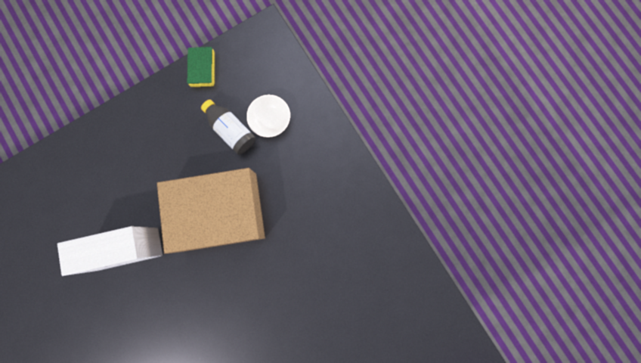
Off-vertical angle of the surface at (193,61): 90°
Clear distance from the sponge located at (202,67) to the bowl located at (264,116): 0.110 meters
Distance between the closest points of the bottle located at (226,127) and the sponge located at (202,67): 0.044 meters
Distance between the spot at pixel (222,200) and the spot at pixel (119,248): 0.220 meters
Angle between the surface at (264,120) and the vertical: 89°
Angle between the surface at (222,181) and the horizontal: 0°
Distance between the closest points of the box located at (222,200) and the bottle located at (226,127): 0.046 meters
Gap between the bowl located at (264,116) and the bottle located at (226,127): 0.007 meters
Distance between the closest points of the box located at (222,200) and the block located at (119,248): 0.038 meters
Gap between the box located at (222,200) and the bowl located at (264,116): 0.085 meters
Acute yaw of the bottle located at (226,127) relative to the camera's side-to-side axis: 46°
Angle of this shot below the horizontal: 82°
